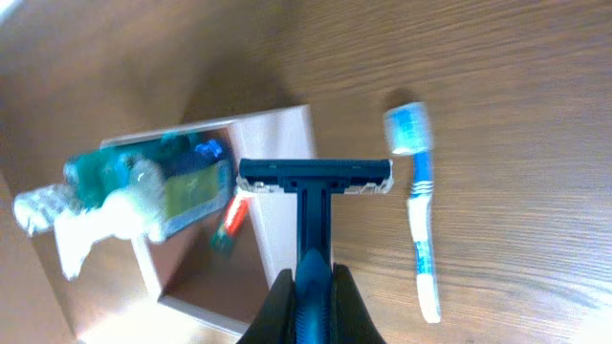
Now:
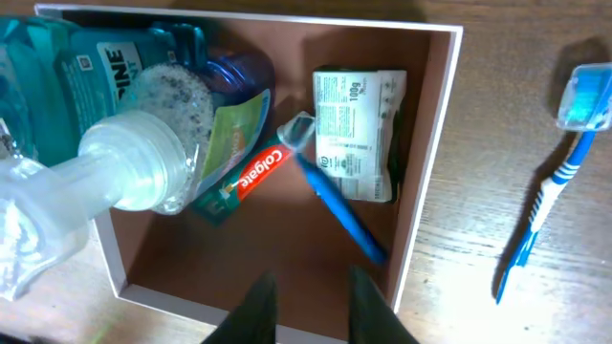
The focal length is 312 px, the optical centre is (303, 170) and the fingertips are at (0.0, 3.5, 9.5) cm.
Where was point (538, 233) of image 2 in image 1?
[427, 242]
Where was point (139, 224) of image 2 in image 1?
[170, 254]
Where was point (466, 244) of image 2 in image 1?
[384, 257]
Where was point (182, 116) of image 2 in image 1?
[148, 185]
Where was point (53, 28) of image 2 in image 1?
[102, 153]
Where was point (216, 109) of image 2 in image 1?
[167, 178]
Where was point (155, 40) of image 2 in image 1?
[159, 145]
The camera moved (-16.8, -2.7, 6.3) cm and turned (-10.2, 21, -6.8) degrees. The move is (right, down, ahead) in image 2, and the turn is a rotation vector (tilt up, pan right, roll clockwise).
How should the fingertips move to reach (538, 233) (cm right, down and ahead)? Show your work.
Match in image 1: (427, 242)
Lens distortion: small
With the camera's turn undone = (427, 242) rotated by (10.2, -21, 6.8) degrees = (300, 188)
Disparity in x = 300 − 538 = -238 px
Pixels from centre = 300 − 303 = -3 px
Depth = (focal length × move right − pixels from centre × move ahead) / disparity = (312 × (-16.8) − (-3) × 6.3) / (-238) = (-5241.6 − (-18.9)) / (-238) = -5222.7 / (-238) = 21.9 cm
Right of the camera ≈ 16.8 cm
Down from the camera ≈ 4.4 cm
Offset = (right, down, depth) − fingertips = (16.8, 4.4, 21.9) − (0.0, 3.5, 9.5) = (16.8, 0.9, 12.4) cm
If I closed now, would that point be between the fingertips? no
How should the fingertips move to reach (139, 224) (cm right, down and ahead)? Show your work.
Match in image 1: (170, 254)
Lens distortion: small
With the camera's turn undone = (170, 254) rotated by (10.2, -21, 6.8) degrees = (0, 183)
Disparity in x = 0 − 139 = -139 px
Pixels from centre = 0 − 303 = -303 px
Depth = (focal length × move right − pixels from centre × move ahead) / disparity = (312 × (-16.8) − (-303) × 6.3) / (-139) = (-5241.6 − (-1908.9)) / (-139) = -3332.7 / (-139) = 24.0 cm
Right of the camera ≈ -12.8 cm
Down from the camera ≈ 4.1 cm
Offset = (right, down, depth) − fingertips = (-12.8, 4.1, 24.0) − (0.0, 3.5, 9.5) = (-12.8, 0.6, 14.5) cm
If I closed now, would that point be between the fingertips? no
